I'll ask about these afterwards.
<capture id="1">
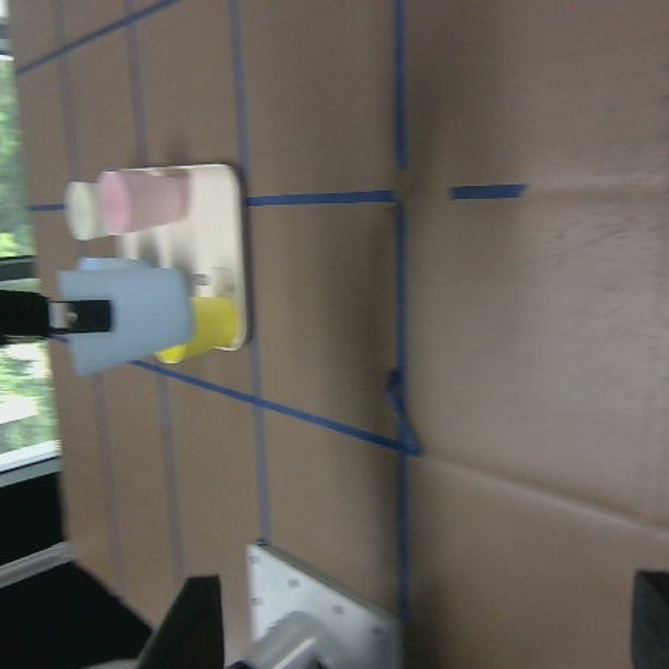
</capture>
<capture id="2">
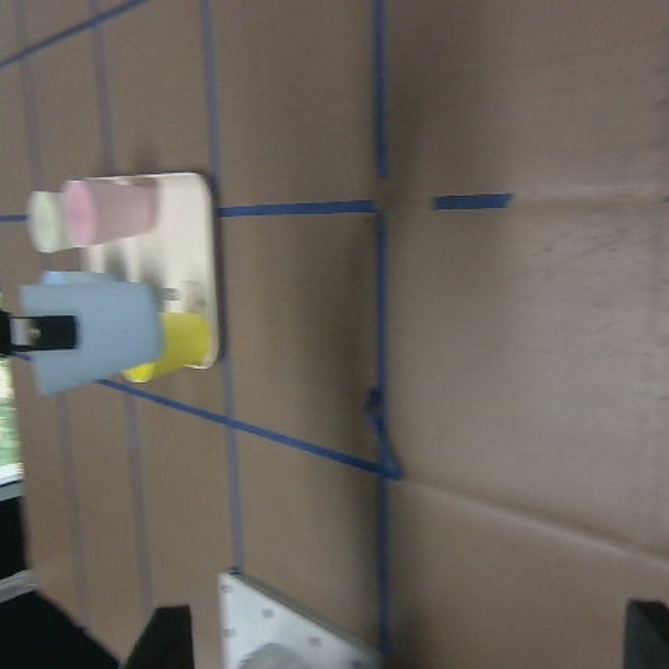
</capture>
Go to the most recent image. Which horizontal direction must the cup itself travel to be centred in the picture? right
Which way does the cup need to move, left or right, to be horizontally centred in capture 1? right
